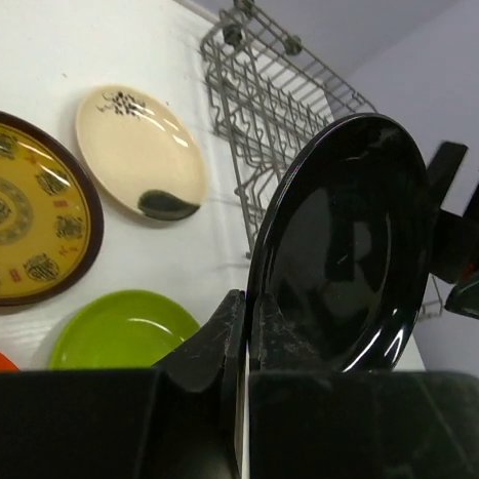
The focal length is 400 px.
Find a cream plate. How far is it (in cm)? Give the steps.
Pixel: (144, 156)
Opposite edges: (86, 98), (197, 210)
Span in the image = sqrt((197 - 86)^2 + (210 - 98)^2) = 158 px
Physical span ≈ 14.7 cm
Depth = focal length * physical span / span in the image = 400 * 14.7 / 158 = 37.2 cm
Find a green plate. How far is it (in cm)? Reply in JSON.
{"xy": [129, 328], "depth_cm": 32.6}
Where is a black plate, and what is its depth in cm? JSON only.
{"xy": [342, 256], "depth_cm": 20.2}
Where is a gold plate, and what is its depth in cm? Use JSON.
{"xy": [21, 220], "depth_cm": 29.2}
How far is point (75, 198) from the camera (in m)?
0.328
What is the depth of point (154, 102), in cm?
43.4
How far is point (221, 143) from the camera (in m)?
0.527
